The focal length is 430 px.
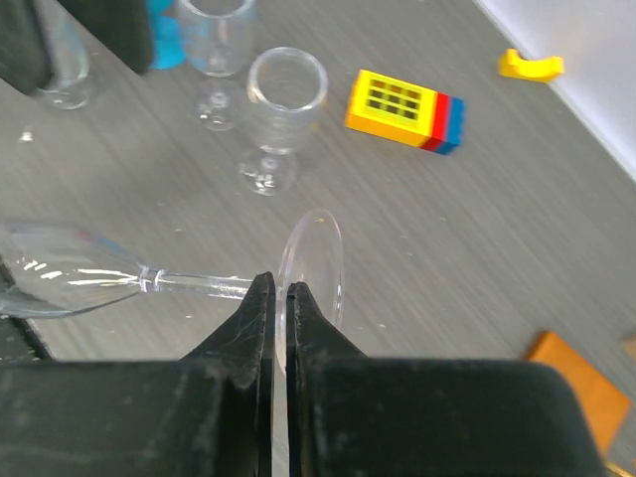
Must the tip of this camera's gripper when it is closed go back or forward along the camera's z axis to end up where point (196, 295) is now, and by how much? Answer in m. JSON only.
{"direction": "forward", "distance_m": 0.303}

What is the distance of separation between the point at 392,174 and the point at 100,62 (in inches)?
14.70

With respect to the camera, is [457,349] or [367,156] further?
[367,156]

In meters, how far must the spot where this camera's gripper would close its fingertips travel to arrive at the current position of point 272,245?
0.335

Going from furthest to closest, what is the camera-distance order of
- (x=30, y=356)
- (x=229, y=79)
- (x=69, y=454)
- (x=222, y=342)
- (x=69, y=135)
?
1. (x=229, y=79)
2. (x=69, y=135)
3. (x=30, y=356)
4. (x=222, y=342)
5. (x=69, y=454)

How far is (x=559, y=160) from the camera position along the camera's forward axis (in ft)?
1.941

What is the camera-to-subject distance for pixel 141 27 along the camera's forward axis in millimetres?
210

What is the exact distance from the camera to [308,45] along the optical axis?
1.818ft

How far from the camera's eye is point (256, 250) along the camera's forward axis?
476mm

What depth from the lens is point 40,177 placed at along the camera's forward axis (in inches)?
17.54

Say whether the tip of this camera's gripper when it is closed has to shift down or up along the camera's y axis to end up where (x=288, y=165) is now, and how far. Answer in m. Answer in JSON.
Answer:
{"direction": "up", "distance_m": 0.104}

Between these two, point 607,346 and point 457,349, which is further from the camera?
point 607,346

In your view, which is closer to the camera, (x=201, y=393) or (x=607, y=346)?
(x=201, y=393)

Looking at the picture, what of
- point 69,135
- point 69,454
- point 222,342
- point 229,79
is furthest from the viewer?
point 229,79

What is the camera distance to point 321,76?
34.1cm

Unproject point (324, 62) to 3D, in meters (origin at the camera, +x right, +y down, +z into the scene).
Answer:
(0.007, -0.226, 0.552)

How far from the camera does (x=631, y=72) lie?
55.6cm

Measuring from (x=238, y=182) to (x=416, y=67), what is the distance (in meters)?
0.291

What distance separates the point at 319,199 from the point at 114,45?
316 millimetres

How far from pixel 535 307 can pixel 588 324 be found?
73 millimetres

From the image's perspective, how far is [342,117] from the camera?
1.768 ft

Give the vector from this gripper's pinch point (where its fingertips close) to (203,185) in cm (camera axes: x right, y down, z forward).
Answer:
(-11.9, -7.8, 33.2)

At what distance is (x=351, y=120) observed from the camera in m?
0.521

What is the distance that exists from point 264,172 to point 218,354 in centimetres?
43.1

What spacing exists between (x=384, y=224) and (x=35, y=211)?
387 mm

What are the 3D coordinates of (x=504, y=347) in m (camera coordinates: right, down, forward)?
(0.215, 0.126, 0.510)

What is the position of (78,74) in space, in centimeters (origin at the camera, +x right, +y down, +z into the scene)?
(-26.9, -18.4, 46.2)
